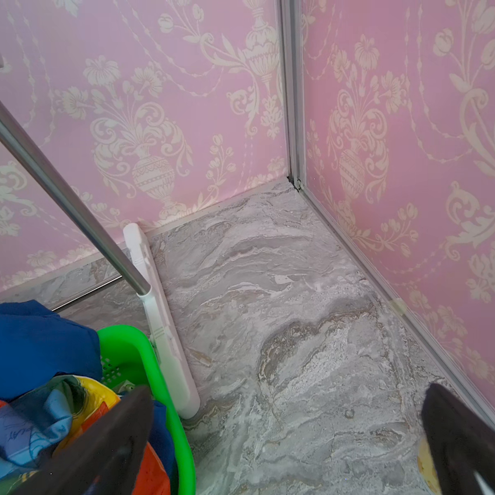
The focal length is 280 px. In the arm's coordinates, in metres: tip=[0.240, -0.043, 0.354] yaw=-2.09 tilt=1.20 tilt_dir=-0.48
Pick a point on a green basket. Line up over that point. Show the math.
Green basket: pixel (127, 351)
Going straight down, the gripper lands at: (309, 482)
Gap right in the picture ≈ -0.248 m
Gap up in the picture ≈ 0.130 m
Picture right, in the arm's axes = (cos(yaw), sin(yaw)) = (cos(-2.09), sin(-2.09)) = (-0.496, -0.868)
Picture up, in the arm's axes = (-sin(yaw), cos(yaw)) = (0.868, -0.496)
Move = gap right · picture right + gap up · picture up = -0.248 · (-0.496, -0.868) + 0.130 · (0.868, -0.496) = (0.236, 0.151) m
New position = tip + move = (0.240, -0.043) + (0.236, 0.151) = (0.476, 0.108) m
Length of the move = √(0.236² + 0.151²) = 0.280 m
Lined up before the move (within 0.02 m)? 0.280 ≥ 0.02, so no
